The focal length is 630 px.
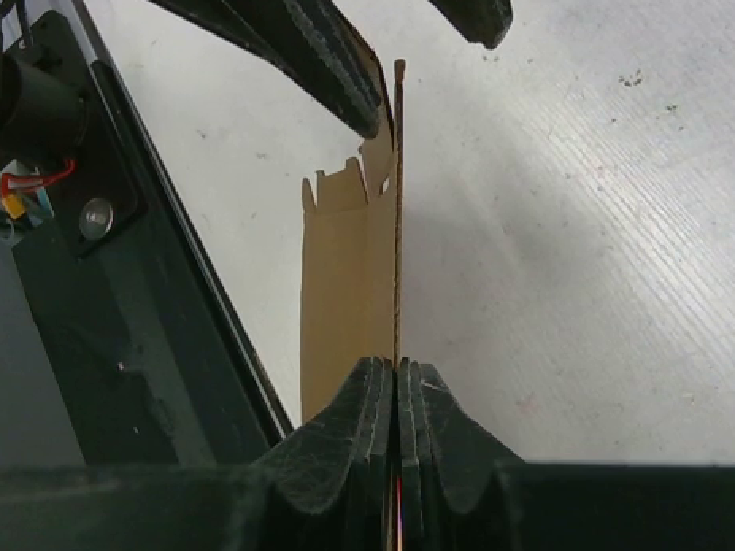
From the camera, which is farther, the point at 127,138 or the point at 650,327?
the point at 127,138

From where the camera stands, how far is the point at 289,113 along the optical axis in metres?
0.404

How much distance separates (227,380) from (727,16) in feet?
1.135

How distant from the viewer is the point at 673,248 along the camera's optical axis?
30.1 centimetres

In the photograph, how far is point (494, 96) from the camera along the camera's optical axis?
1.146 ft

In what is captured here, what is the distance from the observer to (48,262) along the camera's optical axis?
471 mm

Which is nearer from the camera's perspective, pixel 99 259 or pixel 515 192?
pixel 515 192

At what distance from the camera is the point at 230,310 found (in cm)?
40.3

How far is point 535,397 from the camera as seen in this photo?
31.8cm

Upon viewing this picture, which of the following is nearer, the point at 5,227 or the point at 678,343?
the point at 678,343

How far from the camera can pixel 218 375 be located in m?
0.399

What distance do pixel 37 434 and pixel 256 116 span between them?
0.898 ft

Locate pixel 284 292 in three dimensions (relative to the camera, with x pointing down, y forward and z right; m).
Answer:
(0.011, 0.387, -0.050)

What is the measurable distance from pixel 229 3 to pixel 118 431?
35.7 centimetres

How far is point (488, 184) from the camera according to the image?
0.344 metres

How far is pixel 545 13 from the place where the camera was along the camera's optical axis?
0.344m

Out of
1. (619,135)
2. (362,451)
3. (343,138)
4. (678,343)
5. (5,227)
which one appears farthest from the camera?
(5,227)

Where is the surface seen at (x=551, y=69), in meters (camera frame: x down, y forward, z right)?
(-0.114, 0.338, 0.101)

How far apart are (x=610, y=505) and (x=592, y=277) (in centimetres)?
30.3

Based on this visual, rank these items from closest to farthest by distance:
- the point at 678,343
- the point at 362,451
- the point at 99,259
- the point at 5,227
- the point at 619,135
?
1. the point at 362,451
2. the point at 678,343
3. the point at 619,135
4. the point at 99,259
5. the point at 5,227

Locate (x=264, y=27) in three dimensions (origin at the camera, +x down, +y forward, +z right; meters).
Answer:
(-0.051, 0.130, -0.021)

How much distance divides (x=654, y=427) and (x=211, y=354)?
26.2cm

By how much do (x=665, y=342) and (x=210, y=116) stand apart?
1.045 feet
